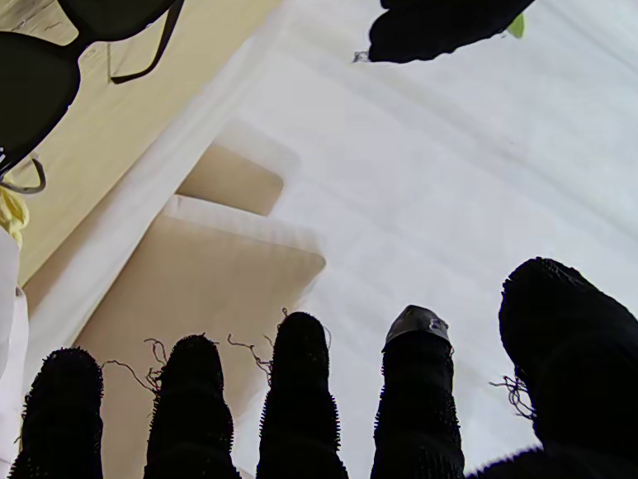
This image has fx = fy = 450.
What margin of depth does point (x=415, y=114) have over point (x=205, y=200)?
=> 15.7 centimetres
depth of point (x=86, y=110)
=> 32.3 centimetres
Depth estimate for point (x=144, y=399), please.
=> 48.5 centimetres
